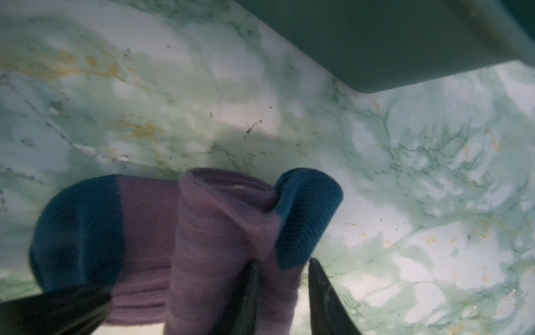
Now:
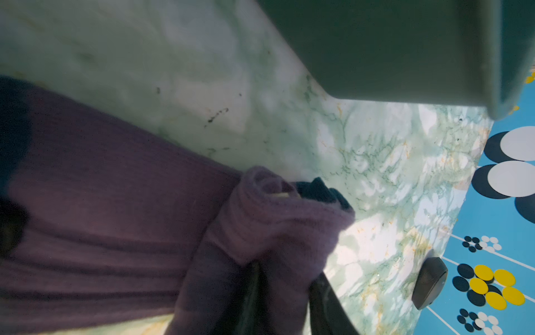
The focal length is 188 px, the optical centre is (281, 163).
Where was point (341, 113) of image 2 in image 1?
[378, 108]
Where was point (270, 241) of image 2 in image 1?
moved
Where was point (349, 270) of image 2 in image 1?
[421, 291]
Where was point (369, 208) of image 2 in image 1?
[441, 214]
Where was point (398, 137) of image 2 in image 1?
[472, 124]
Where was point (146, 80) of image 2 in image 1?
[203, 109]
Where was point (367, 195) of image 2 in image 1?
[434, 198]
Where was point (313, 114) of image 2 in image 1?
[344, 113]
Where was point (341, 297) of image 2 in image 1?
[413, 324]
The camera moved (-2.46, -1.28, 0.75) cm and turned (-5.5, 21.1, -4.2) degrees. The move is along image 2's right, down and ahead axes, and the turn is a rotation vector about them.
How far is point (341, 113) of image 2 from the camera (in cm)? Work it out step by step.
Match in image 1: (378, 108)
Lens distortion: small
With the camera's turn undone = (378, 108) rotated by (5.5, -21.1, 4.2) degrees = (307, 99)
Disparity in x = 307 - 341 = -34 px
Pixels from centre = 307 - 281 = 26 px
Depth = (focal length · move right - pixels from centre · move ahead) / disparity = (188 · (-2.46) - 26 · 0.75) / (-34) = (-462.48 - 19.5) / (-34) = -481.98 / (-34) = 14.2 cm
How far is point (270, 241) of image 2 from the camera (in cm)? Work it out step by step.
Match in image 1: it moved, so can't triangulate
Depth by eye ≈ 8.3 cm
